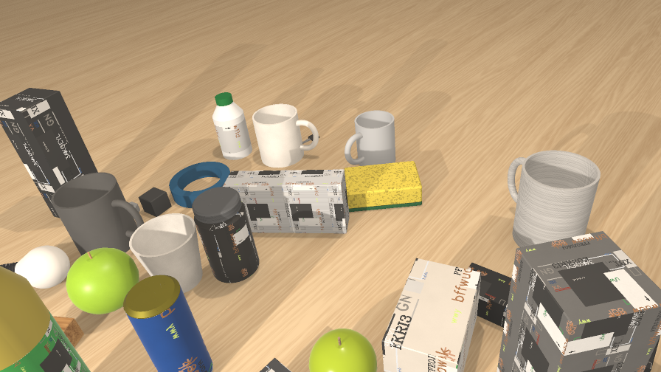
- Distance from camera to the box @ column 46, row 139 minus distance to the point at column 365, row 308: what is it? (Unit: cm) Digits only.
= 12.6
- Quick one: depth of the mug @ column 96, row 215? (Unit: cm) Digits only.
= 65.4
- distance from camera to the bulb @ column 42, row 266? (Unit: cm) Digits only.
= 62.8
- Depth estimate for the point at column 338, row 244, please. (Unit: cm) Digits only.
= 66.9
- When you look at this photo, can you tell me which of the two, the point at column 79, row 182 or the point at column 478, row 311, is positioned farther away from the camera that took it?
= point at column 79, row 182
